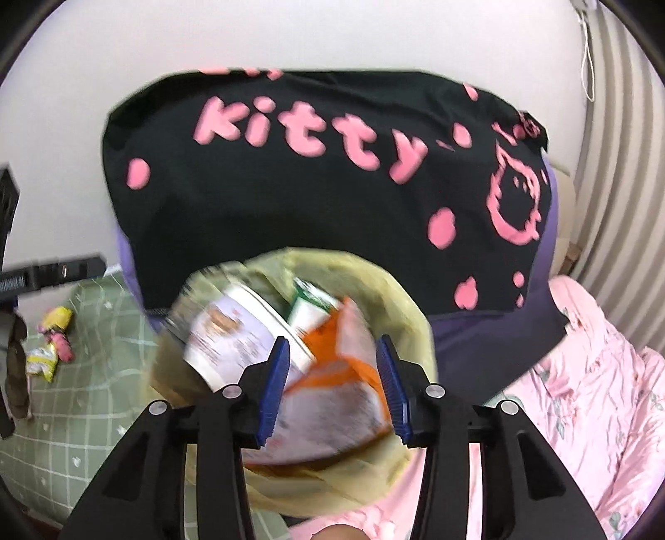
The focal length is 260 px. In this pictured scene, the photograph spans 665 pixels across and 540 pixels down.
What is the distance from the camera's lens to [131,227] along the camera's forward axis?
0.236m

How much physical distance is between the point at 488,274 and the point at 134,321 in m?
0.671

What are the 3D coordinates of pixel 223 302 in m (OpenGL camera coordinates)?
(-0.095, -0.020, -0.210)

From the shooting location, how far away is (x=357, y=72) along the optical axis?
1.039 ft

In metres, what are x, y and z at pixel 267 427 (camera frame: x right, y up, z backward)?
(-0.021, -0.048, -0.071)

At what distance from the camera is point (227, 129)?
0.774ft

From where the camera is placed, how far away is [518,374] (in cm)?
46.3

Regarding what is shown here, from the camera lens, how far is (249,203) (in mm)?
251

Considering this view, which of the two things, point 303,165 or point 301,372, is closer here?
point 301,372

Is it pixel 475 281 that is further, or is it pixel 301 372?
pixel 475 281

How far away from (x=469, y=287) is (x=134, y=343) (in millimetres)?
604

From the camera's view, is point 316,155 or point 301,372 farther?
point 316,155

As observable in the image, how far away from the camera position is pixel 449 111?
1.109 feet

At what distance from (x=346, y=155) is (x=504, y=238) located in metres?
0.410

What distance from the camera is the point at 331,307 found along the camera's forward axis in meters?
0.250

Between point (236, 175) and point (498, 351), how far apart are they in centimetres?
62.7

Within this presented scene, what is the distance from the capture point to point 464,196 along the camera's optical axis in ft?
1.185

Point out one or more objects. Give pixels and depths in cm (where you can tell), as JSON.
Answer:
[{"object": "cartoon girl", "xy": [515, 201], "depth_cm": 45.0}, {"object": "orange snack wrapper", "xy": [333, 374]}, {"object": "pink floral quilt", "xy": [590, 382]}, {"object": "green carton", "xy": [312, 303], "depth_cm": 25.2}, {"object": "yellow trash bag", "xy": [399, 299], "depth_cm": 21.0}]
